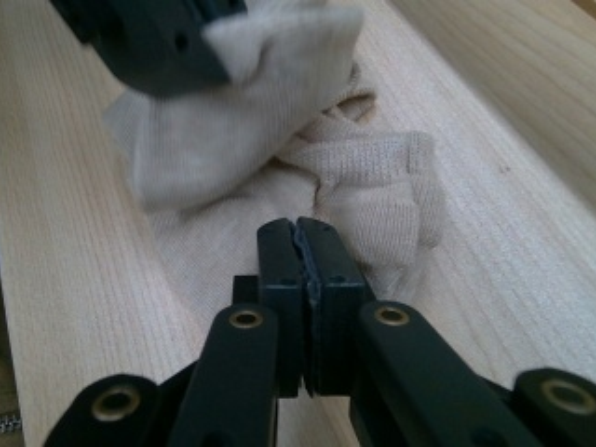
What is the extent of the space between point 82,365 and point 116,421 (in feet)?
0.28

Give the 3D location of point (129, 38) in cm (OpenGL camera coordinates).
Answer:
(-2.8, 3.1, -6.5)

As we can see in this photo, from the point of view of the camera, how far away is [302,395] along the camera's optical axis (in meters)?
0.11

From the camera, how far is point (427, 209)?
0.10m

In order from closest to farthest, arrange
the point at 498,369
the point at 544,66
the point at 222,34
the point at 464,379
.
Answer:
the point at 464,379 < the point at 222,34 < the point at 498,369 < the point at 544,66

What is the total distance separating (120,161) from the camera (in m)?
0.14

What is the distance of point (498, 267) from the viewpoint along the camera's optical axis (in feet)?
0.37

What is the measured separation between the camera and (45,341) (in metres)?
0.12

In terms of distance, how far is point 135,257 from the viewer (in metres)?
0.13

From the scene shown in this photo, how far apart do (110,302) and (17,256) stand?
0.142 ft

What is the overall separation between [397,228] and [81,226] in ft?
0.34

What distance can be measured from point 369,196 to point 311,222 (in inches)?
0.66

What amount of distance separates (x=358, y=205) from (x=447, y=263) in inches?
1.39

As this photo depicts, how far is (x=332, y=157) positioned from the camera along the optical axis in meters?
0.10

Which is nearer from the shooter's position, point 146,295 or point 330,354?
point 330,354

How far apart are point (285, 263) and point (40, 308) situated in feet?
0.33

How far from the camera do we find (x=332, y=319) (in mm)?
65

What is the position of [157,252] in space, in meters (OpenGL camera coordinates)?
(-0.045, -0.009, -0.127)

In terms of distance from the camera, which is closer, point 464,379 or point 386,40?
point 464,379

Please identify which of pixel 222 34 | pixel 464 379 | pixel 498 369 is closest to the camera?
pixel 464 379

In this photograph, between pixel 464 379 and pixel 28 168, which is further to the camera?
pixel 28 168

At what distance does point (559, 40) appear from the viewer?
0.14 m

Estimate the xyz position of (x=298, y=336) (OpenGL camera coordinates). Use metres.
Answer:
(0.000, -0.018, -0.066)
